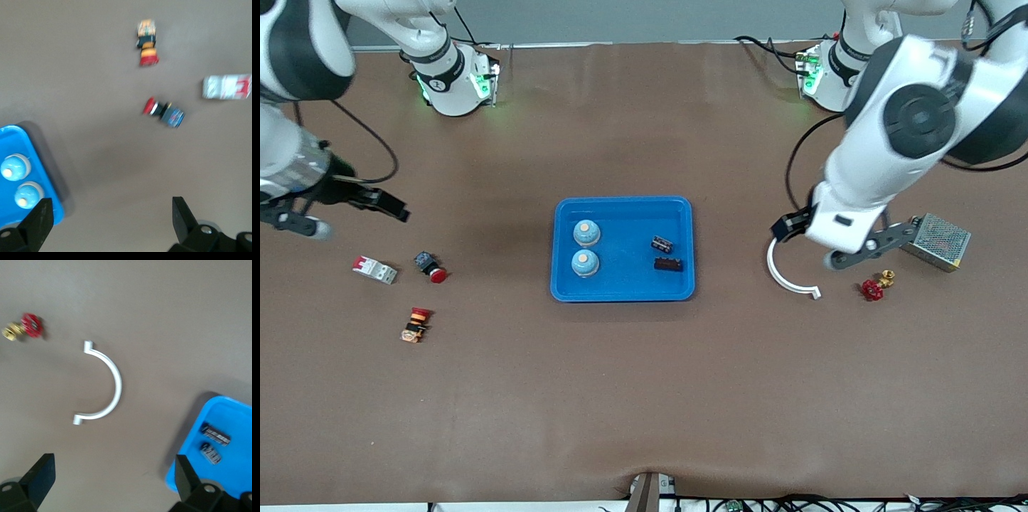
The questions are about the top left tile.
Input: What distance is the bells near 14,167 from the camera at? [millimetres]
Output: Somewhere near 457 millimetres.
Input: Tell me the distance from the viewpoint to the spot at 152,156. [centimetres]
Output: Somewhere near 46.4 centimetres.
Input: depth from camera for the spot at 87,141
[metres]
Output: That's 0.468 metres.
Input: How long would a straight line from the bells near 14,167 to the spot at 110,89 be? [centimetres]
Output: Somewhere around 27.8 centimetres.
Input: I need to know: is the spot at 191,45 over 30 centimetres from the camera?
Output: yes
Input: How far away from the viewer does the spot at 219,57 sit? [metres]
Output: 0.407 metres, roughly.
